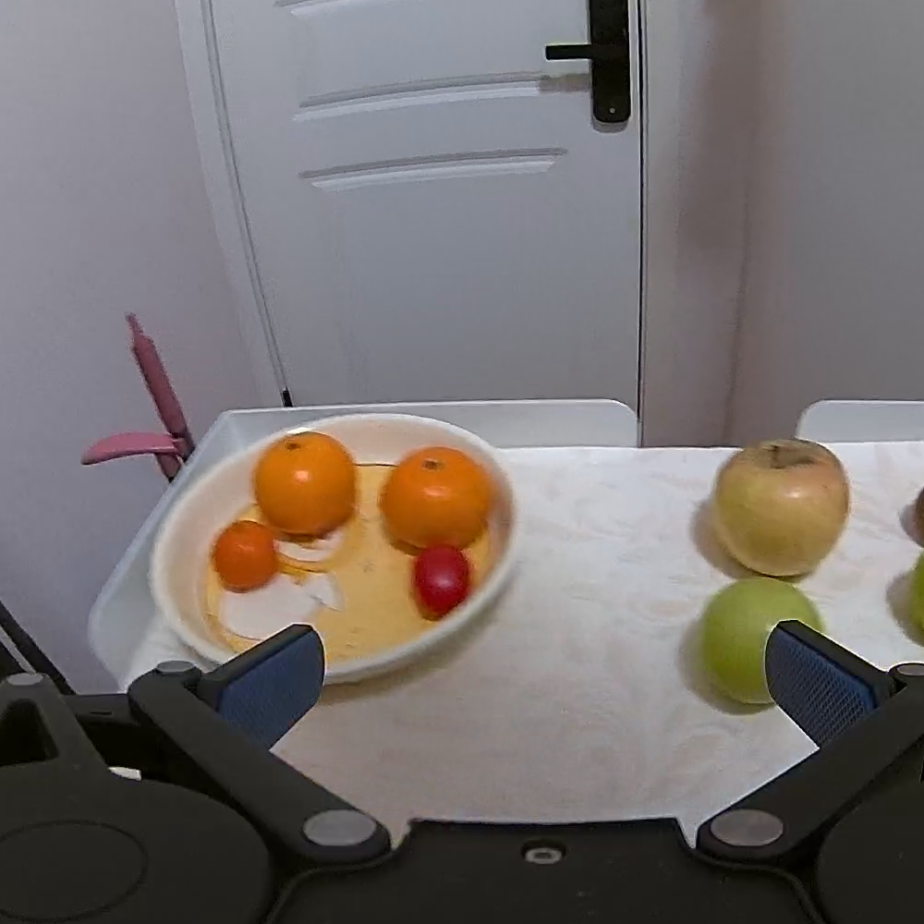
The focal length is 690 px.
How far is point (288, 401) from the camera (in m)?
1.47
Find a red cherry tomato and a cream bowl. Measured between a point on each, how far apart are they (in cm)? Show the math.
Red cherry tomato: at (442, 579), depth: about 32.0 cm
Cream bowl: at (185, 573), depth: about 33.6 cm
Offset in the image plane: about 14.7 cm
Depth offset = 33.6 - 32.0 = 1.6 cm
Straight-line distance = sqrt(offset in the image plane^2 + depth offset^2) = sqrt(14.7^2 + 1.6^2) = 14.8 cm
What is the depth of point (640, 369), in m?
1.40
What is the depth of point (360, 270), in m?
1.28
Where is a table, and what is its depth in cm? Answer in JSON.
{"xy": [599, 721], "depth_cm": 28.6}
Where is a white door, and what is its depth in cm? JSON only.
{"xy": [425, 111], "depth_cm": 109.1}
